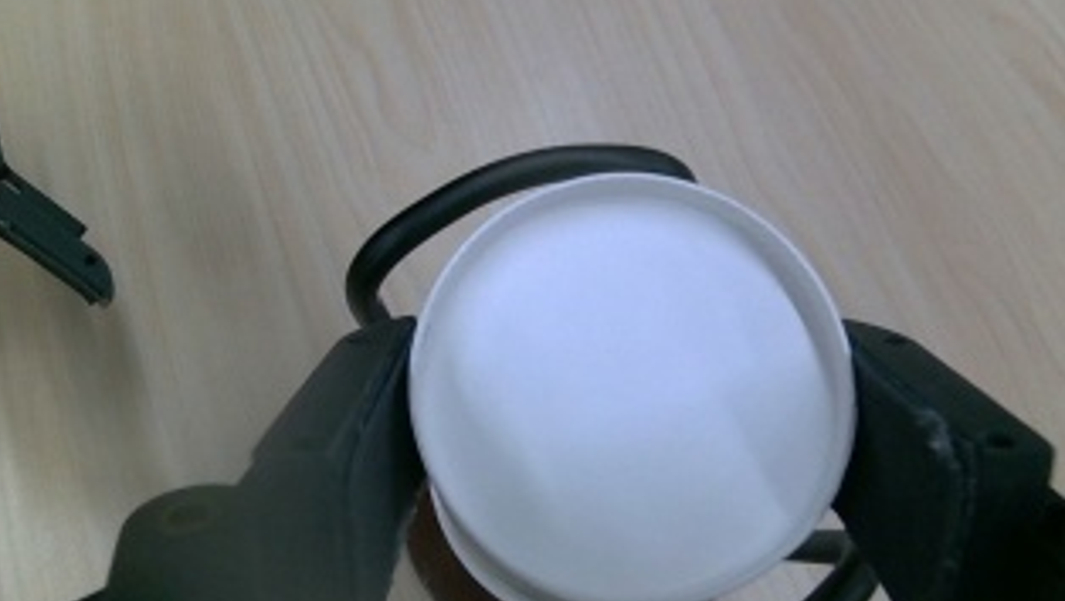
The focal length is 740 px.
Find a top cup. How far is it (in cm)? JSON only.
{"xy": [632, 395], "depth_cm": 8.5}
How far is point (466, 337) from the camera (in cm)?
8.6
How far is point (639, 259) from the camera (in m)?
0.09
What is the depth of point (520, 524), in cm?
8.0
